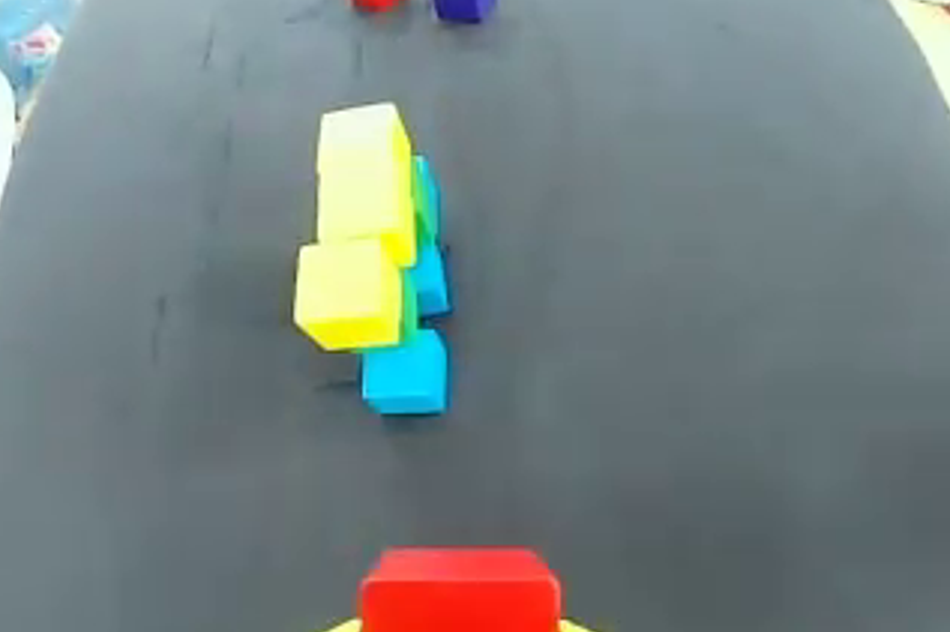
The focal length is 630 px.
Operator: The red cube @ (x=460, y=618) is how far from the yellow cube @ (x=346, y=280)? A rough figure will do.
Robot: 15 centimetres
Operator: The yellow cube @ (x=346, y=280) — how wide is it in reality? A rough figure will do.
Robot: 4 centimetres
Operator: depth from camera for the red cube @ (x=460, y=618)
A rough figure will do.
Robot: 9 centimetres
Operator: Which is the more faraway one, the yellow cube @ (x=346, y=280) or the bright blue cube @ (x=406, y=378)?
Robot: The bright blue cube
